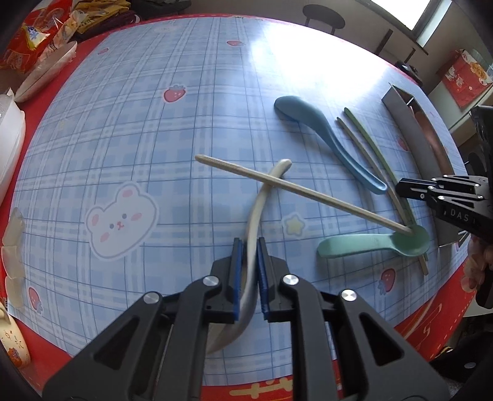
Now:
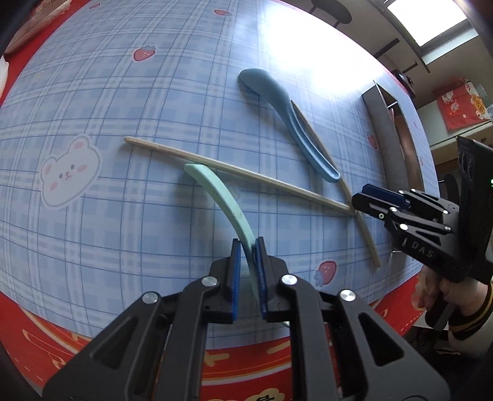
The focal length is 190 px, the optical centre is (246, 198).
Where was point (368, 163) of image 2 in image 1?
[403, 166]
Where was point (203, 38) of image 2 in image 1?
[228, 72]
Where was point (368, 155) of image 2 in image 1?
[402, 158]
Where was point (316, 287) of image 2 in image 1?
[381, 295]
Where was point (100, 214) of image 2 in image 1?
[165, 262]
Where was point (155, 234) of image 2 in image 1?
hidden
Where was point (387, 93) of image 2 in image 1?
[403, 91]
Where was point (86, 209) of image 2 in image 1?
[148, 258]
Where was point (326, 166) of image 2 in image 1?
[373, 180]
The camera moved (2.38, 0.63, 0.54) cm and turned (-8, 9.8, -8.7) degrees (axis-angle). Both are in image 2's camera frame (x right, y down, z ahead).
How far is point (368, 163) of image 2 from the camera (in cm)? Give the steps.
Same point in image 1: (403, 166)
Lens distortion: too large to triangulate
Depth by eye ≈ 21.8 cm
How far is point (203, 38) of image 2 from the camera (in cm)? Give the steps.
Same point in image 1: (228, 72)
Lens distortion: too large to triangulate
Depth by eye ≈ 16.3 cm
